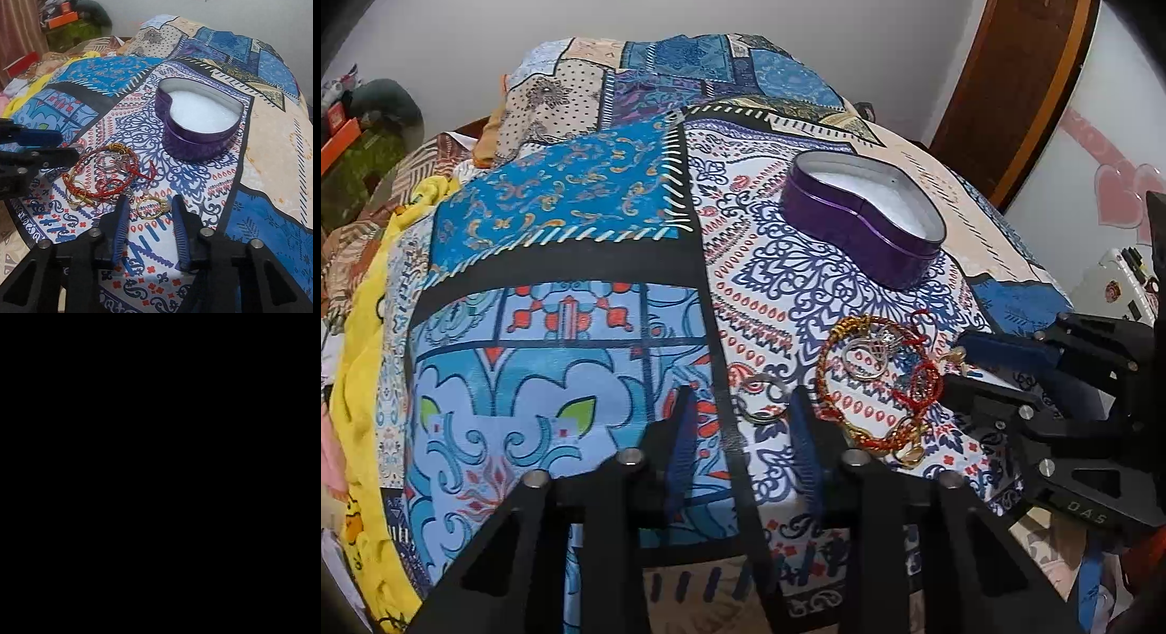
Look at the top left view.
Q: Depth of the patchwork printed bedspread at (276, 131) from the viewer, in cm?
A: Looks like 20.7 centimeters.
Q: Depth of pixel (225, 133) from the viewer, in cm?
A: Looks like 13.7 centimeters.
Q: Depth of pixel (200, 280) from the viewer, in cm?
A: Looks like 7.6 centimeters.
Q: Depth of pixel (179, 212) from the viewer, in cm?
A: Looks like 10.0 centimeters.
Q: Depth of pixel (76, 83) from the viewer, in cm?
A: Looks like 22.3 centimeters.
